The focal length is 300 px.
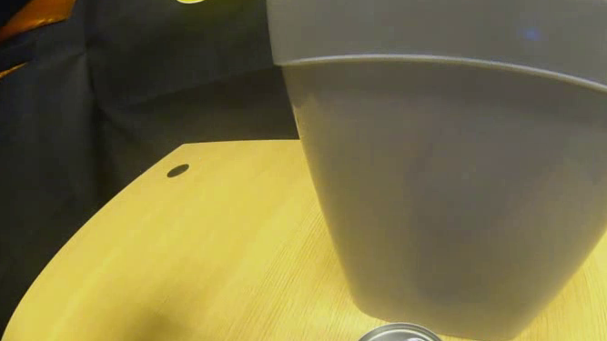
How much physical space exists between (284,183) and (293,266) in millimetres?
193

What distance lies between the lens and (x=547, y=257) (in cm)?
10.3

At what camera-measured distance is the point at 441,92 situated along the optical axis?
0.094m

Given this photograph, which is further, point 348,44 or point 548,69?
point 348,44

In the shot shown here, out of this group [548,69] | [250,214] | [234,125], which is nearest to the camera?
[548,69]

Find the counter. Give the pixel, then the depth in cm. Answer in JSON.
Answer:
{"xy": [186, 259], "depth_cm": 35.6}

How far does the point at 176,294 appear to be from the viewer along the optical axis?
0.305 metres

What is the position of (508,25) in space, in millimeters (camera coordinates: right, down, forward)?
(57, -59, 67)

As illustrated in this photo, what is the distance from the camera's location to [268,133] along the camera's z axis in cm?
67.5

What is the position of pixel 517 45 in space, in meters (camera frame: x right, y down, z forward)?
(0.062, -0.052, 0.069)

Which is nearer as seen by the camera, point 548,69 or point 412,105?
point 548,69

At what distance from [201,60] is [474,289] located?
0.706m

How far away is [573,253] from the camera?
9.5cm

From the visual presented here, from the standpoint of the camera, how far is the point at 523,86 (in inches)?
2.97

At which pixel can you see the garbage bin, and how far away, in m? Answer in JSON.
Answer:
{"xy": [457, 187], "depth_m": 0.112}

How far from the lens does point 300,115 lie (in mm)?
140

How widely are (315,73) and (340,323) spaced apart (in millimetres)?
231

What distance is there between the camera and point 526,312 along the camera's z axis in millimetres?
133

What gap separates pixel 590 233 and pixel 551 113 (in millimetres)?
79
